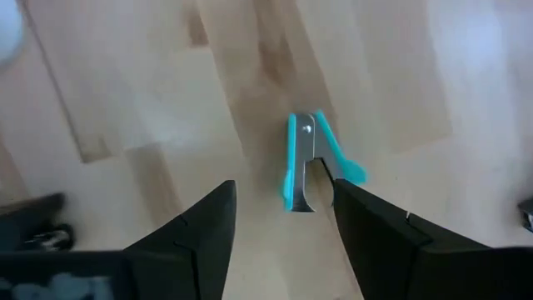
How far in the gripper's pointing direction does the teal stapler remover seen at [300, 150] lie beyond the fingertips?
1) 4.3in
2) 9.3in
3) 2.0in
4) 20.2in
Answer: 3
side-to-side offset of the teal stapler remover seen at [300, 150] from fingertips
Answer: Right 0.4in.
